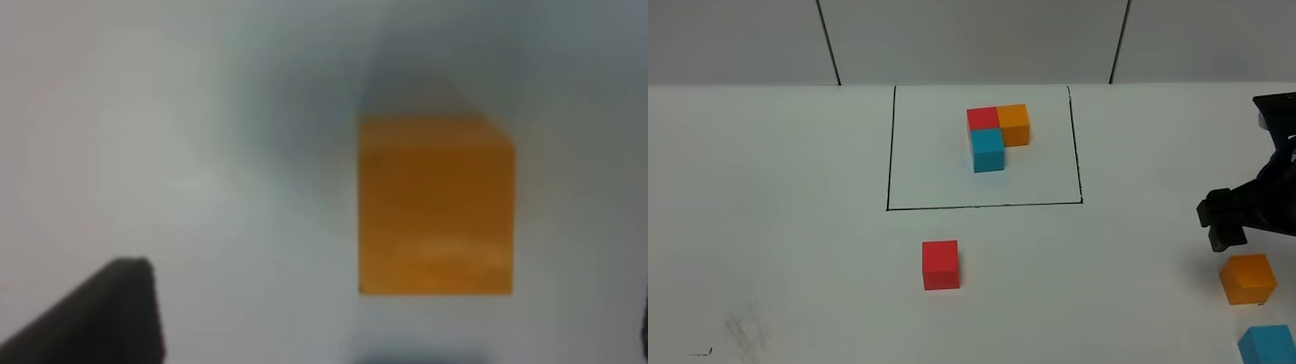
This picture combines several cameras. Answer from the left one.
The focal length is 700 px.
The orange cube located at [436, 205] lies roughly 2.5in from the fingertips.
